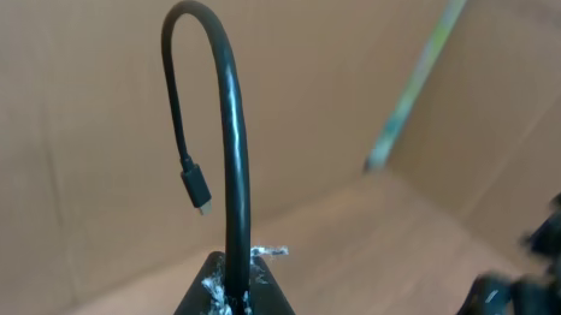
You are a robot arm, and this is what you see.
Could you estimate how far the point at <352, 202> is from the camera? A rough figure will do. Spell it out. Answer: Eight hundred seventy-nine millimetres.
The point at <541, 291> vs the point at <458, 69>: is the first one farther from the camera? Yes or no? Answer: No.
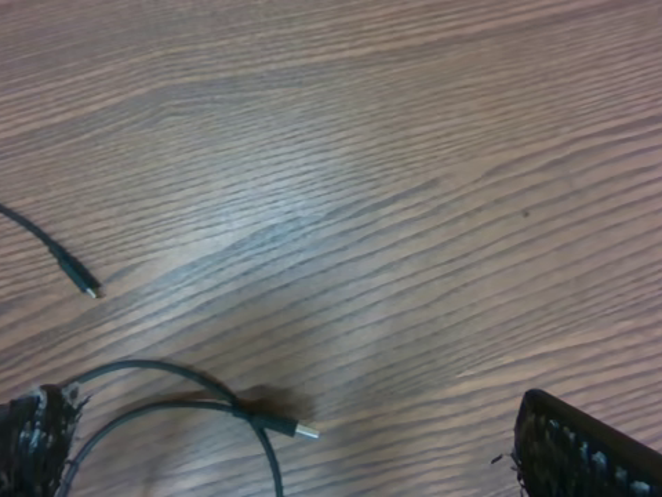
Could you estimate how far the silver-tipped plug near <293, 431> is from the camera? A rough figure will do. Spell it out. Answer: Two hundred forty-two millimetres.
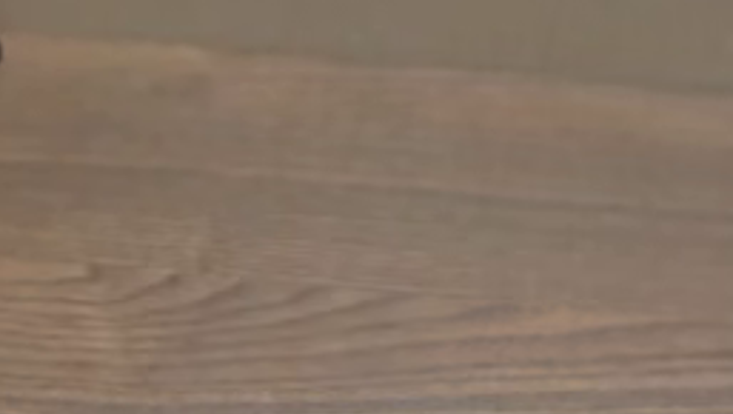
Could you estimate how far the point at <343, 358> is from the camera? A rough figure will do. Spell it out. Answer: Three hundred sixty-eight millimetres.
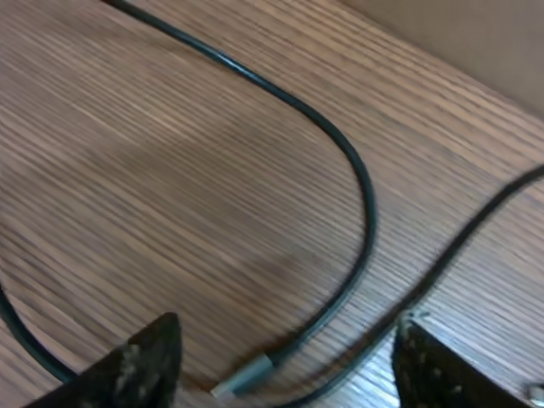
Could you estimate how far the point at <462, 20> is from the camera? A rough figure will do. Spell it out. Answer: One hundred eighty-five millimetres.
